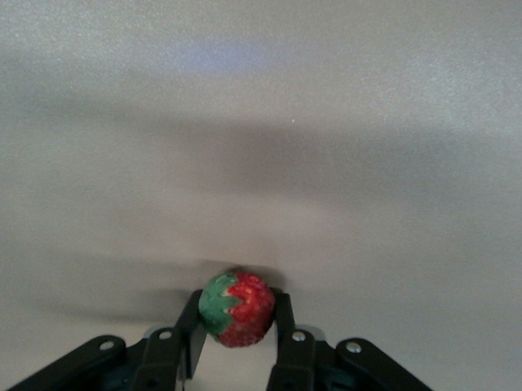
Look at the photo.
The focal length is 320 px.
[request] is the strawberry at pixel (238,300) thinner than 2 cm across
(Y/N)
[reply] N
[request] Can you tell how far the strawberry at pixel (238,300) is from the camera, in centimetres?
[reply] 13.2
